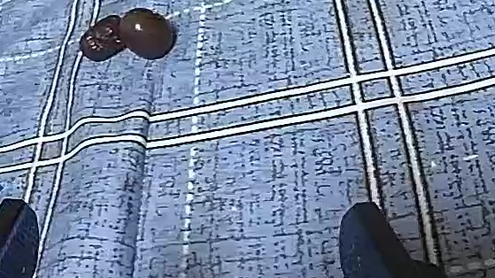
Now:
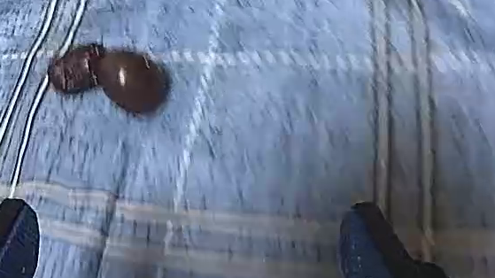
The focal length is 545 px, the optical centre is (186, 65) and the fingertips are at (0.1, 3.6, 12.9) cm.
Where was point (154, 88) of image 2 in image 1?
[164, 36]
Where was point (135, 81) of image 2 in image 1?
[149, 28]
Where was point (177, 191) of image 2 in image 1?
[195, 95]
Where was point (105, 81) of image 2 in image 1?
[126, 38]
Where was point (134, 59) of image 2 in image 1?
[145, 12]
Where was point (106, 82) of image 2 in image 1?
[127, 39]
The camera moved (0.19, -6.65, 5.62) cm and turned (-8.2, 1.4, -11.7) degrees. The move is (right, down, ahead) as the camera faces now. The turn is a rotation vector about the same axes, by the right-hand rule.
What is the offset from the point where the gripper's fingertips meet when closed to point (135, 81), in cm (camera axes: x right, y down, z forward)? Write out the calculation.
In image 1: (149, 28)
Lens distortion: small
Without the rotation = (149, 28) rotated by (8.2, -1.4, 11.7) degrees = (151, -60)
Parallax in y = -60 - 81 = -141 px
Pixels from centre = -60 - 65 = -125 px
Depth = (focal length × move down - pixels from centre × move ahead) / parallax = (545 × (-6.65) - (-125) × 5.62) / (-141) = (-3624.25 - (-702.5)) / (-141) = -2921.75 / (-141) = 20.7 cm
Right of the camera = (x - centre x) × depth / focal length = (135 - 186) × 20.7 / 545 = -1.9 cm
Down from the camera = (y - centre y) × depth / focal length = (81 - 65) × 20.7 / 545 = 0.6 cm
From the fingertips = (right, down, depth) - fingertips = (-1.9, 0.6, 20.7) - (0.1, 3.6, 12.9) = (-2.0, -3.0, 7.8) cm
Would the fingertips close on that exact spot? no
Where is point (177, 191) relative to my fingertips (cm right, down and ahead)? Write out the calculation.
In image 1: (195, 95)
Lens distortion: small
Without the rotation = (195, 95) rotated by (8.2, -1.4, 11.7) degrees = (183, 17)
Parallax in y = 17 - 191 = -174 px
Pixels from centre = 17 - 65 = -48 px
Depth = (focal length × move down - pixels from centre × move ahead) / parallax = (545 × (-6.65) - (-48) × 5.62) / (-174) = (-3624.25 - (-269.76)) / (-174) = -3354.49 / (-174) = 19.3 cm
Right of the camera = (x - centre x) × depth / focal length = (177 - 186) × 19.3 / 545 = -0.3 cm
Down from the camera = (y - centre y) × depth / focal length = (191 - 65) × 19.3 / 545 = 4.5 cm
From the fingertips = (right, down, depth) - fingertips = (-0.3, 4.5, 19.3) - (0.1, 3.6, 12.9) = (-0.4, 0.9, 6.4) cm
Would the fingertips close on that exact spot? no
